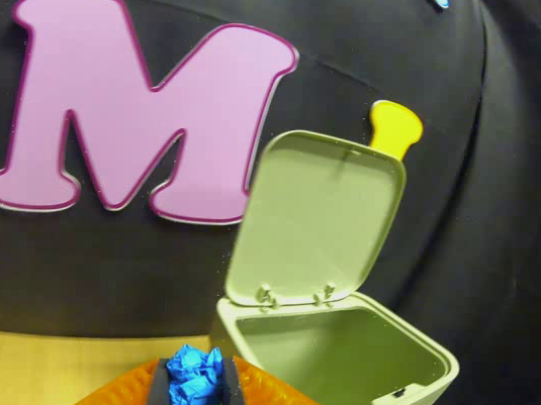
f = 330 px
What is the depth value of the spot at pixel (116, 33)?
About 292 millimeters from the camera.
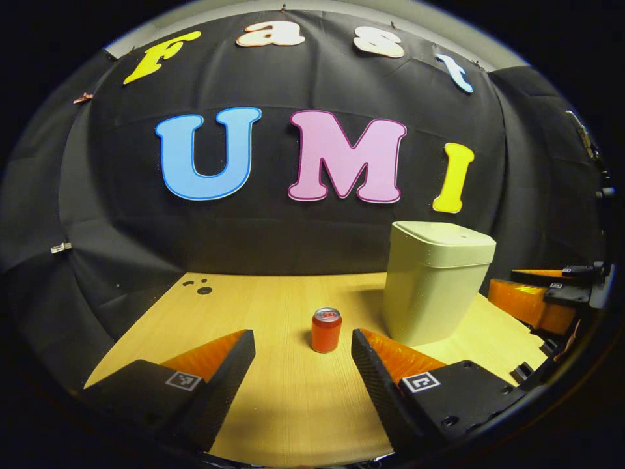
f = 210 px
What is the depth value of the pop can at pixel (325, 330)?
About 370 millimeters from the camera.
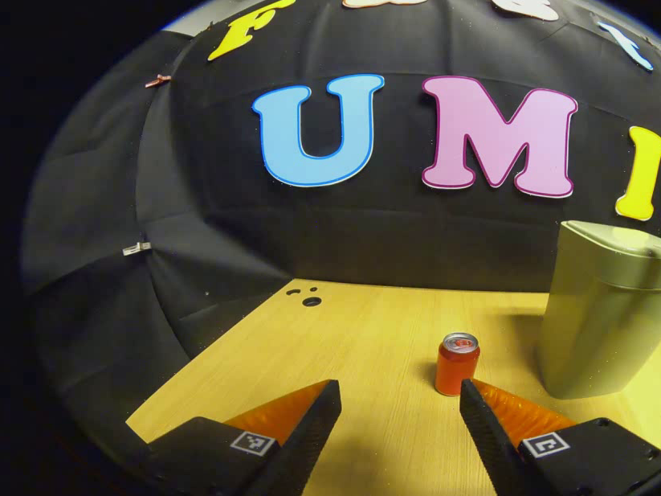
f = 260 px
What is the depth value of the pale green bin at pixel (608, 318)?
About 150 millimeters from the camera.
